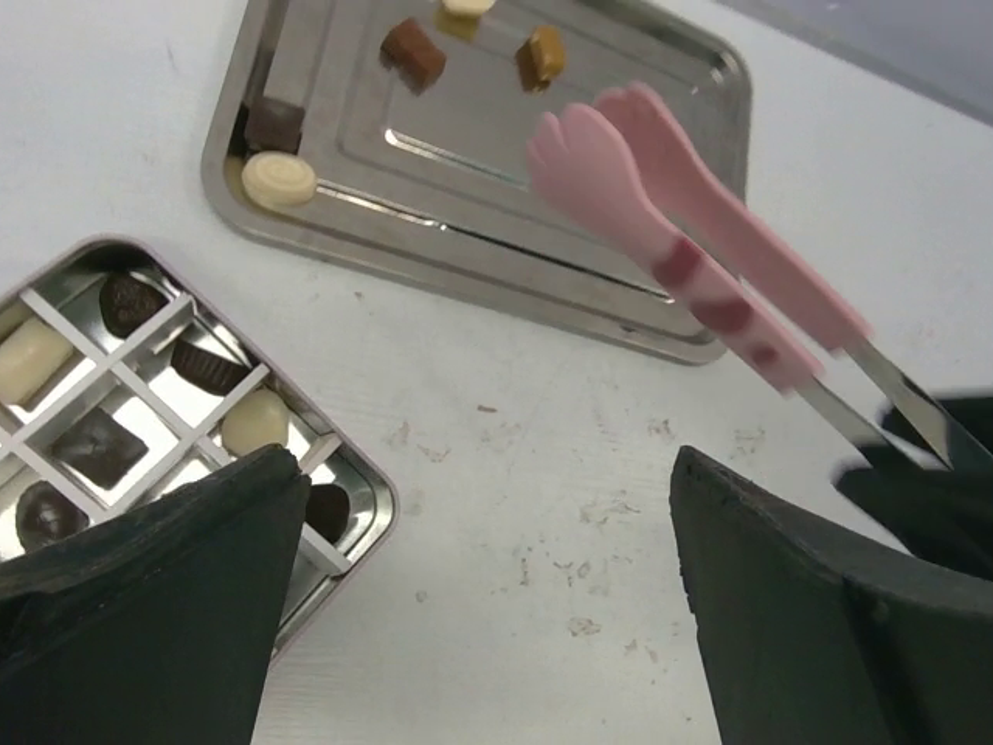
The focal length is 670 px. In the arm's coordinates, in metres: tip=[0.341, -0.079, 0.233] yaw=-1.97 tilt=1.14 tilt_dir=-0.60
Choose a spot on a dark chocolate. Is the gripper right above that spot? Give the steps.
Dark chocolate: at (48, 516)
Where the gripper would land: (336, 493)
Error right in the image ≈ -0.118 m
Error up in the image ≈ -0.013 m
Image right, in the arm's axes = (cos(yaw), sin(yaw)) = (cos(-1.97), sin(-1.97)) = (-0.389, -0.921)
Image up, in the arm's axes = (-sin(yaw), cos(yaw)) = (0.921, -0.389)
Move = error right · image right + error up · image up = -0.118 · (-0.389, -0.921) + (-0.013) · (0.921, -0.389) = (0.034, 0.114) m
Goal = tip + move = (0.341, -0.079) + (0.034, 0.114) = (0.375, 0.035) m
Distance to move = √(0.034² + 0.114²) = 0.119 m
Lined up (within 0.02 m)? 0.119 ≥ 0.02, so no
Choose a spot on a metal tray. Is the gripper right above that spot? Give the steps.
Metal tray: at (422, 213)
Where the gripper would land: (336, 493)
Error right in the image ≈ 0.045 m
Error up in the image ≈ 0.167 m
Image right, in the arm's axes = (cos(yaw), sin(yaw)) = (cos(-1.97), sin(-1.97)) = (-0.389, -0.921)
Image up, in the arm's axes = (-sin(yaw), cos(yaw)) = (0.921, -0.389)
Move = error right · image right + error up · image up = 0.045 · (-0.389, -0.921) + 0.167 · (0.921, -0.389) = (0.136, -0.106) m
Goal = tip + move = (0.341, -0.079) + (0.136, -0.106) = (0.477, -0.185) m
Distance to move = √(0.136² + (-0.106)²) = 0.172 m
Lined up (within 0.02 m)? 0.172 ≥ 0.02, so no
